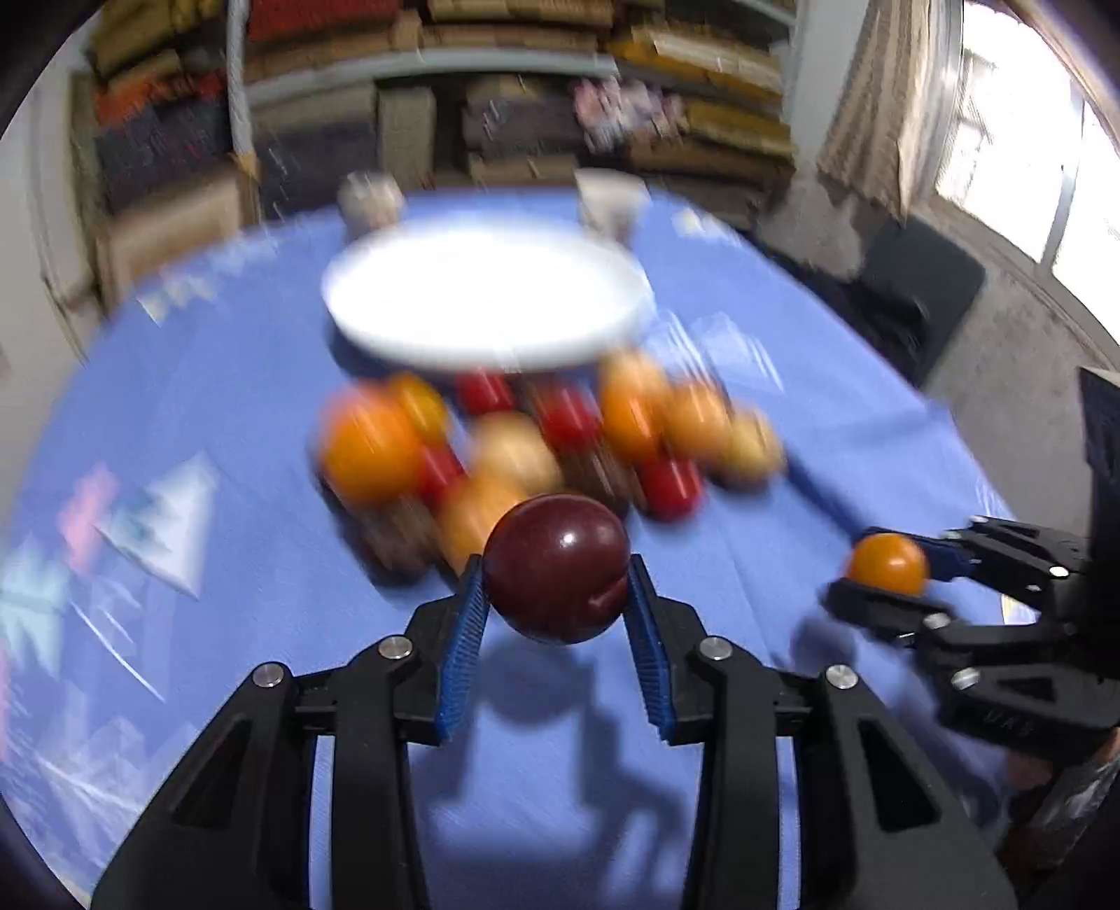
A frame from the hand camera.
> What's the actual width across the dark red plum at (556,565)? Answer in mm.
37 millimetres
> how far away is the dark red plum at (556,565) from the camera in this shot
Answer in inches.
3.9 inches
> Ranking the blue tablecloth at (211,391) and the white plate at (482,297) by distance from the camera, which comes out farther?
the white plate
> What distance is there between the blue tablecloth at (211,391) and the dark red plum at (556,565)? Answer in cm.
30.4 centimetres
